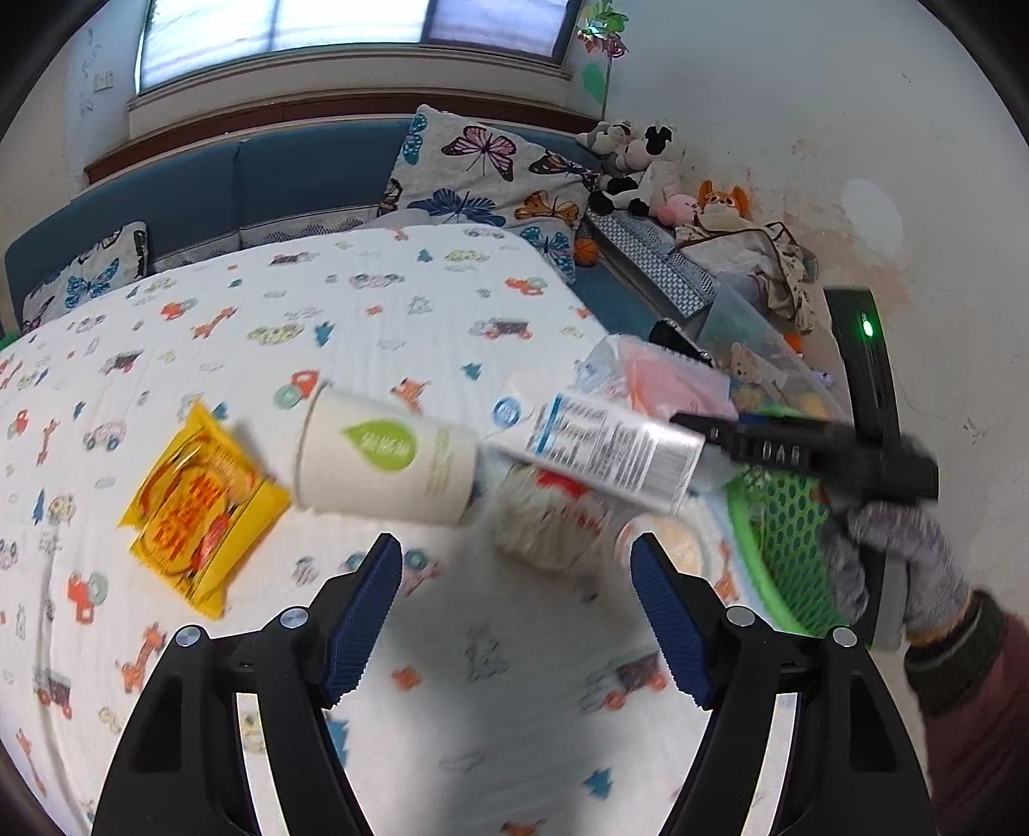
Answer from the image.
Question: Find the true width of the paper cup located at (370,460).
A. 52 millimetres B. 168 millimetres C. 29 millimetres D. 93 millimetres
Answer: A

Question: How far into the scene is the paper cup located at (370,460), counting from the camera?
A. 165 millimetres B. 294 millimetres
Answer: A

